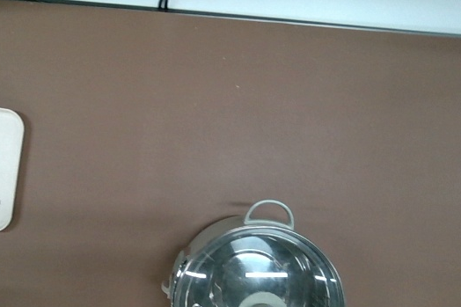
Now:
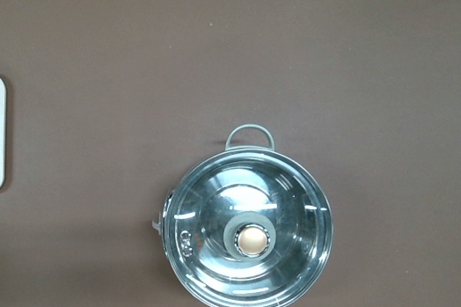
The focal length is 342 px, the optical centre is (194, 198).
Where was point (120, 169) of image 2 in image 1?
[131, 221]
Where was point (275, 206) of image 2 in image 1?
[287, 277]
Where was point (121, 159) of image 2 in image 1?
[134, 211]
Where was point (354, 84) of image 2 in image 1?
[373, 161]
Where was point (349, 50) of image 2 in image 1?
[371, 127]
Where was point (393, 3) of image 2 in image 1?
[417, 86]
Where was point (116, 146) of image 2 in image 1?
[130, 197]
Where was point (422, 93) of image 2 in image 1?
[439, 176]
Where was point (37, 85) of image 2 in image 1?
[56, 128]
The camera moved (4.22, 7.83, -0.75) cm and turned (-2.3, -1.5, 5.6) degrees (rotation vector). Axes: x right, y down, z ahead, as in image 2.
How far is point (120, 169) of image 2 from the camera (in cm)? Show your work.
Same point in image 1: (131, 221)
Lens distortion: small
With the camera's turn undone = (131, 221) rotated by (2.3, 1.5, -5.6) degrees = (142, 213)
Shift in y = 213 - 169 = 44 px
Pixels from centre = 213 - 198 = 15 px
Depth = (focal length · move down - pixels from centre · move ahead) / shift = (342 · 7.83 - 15 · (-0.75)) / 44 = (2677.86 - (-11.25)) / 44 = 2689.11 / 44 = 61.1 cm
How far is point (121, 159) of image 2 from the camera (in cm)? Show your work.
Same point in image 1: (134, 211)
Lens distortion: small
With the camera's turn undone = (134, 211) rotated by (2.3, 1.5, -5.6) degrees = (144, 203)
Shift in y = 203 - 159 = 44 px
Pixels from centre = 203 - 198 = 5 px
Depth = (focal length · move down - pixels from centre · move ahead) / shift = (342 · 7.83 - 5 · (-0.75)) / 44 = (2677.86 - (-3.75)) / 44 = 2681.61 / 44 = 60.9 cm
